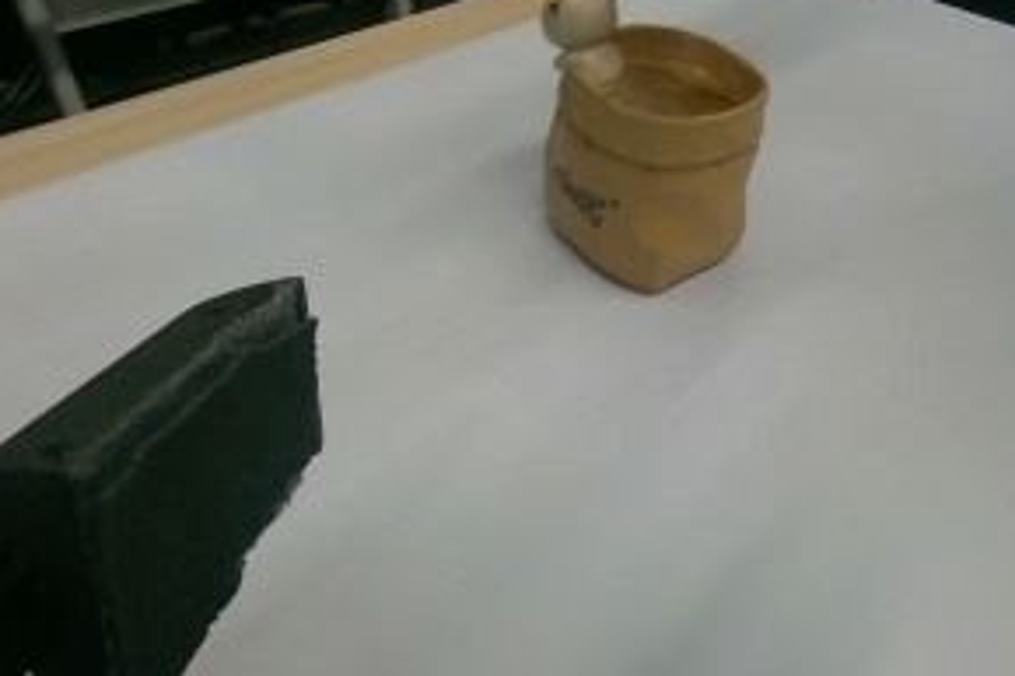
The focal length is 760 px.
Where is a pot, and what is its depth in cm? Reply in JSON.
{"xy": [656, 173], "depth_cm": 25.8}
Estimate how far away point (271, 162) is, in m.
0.34
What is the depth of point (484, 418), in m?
0.24
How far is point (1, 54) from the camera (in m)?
1.32
